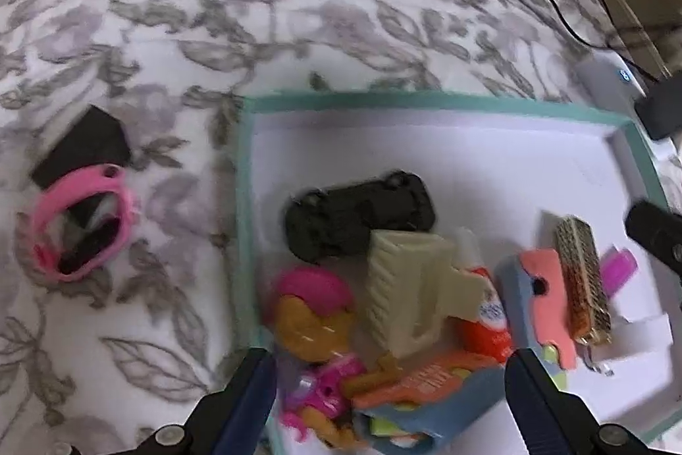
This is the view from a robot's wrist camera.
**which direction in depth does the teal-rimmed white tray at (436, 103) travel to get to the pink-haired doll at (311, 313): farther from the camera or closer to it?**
closer

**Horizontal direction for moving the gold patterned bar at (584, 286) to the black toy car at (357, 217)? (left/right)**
left

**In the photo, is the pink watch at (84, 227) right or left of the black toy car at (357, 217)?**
left

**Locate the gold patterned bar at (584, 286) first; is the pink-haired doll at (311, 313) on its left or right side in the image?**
left

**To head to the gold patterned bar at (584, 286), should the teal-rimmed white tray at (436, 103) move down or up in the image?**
down

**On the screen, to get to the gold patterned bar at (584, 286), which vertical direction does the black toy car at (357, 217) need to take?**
down

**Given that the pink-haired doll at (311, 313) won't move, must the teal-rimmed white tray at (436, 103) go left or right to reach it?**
left

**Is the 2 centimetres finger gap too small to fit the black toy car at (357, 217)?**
yep

